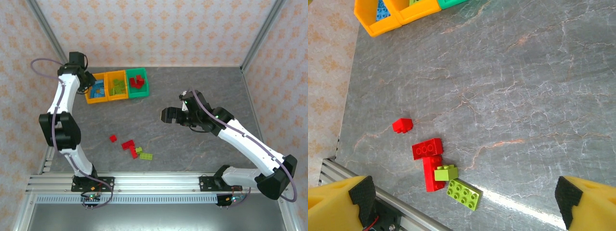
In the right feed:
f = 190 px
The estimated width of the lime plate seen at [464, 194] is 3.5 centimetres.
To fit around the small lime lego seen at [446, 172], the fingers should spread 2.7 centimetres.
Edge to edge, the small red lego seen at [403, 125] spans 4.5 centimetres.
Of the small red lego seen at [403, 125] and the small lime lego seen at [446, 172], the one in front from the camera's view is the small lime lego.
